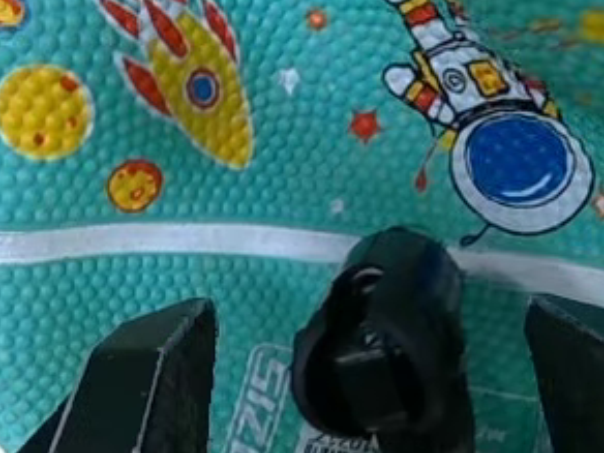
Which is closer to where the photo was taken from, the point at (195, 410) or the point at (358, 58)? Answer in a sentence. That would be the point at (195, 410).
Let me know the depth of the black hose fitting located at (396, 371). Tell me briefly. Around 8.1 cm.
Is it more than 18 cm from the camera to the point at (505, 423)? no
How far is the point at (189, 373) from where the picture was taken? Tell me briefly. Looks like 8.7 cm.
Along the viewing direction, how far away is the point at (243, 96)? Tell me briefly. 11.4 cm.
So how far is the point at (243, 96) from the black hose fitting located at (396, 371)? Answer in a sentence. It comes to 5.0 cm.
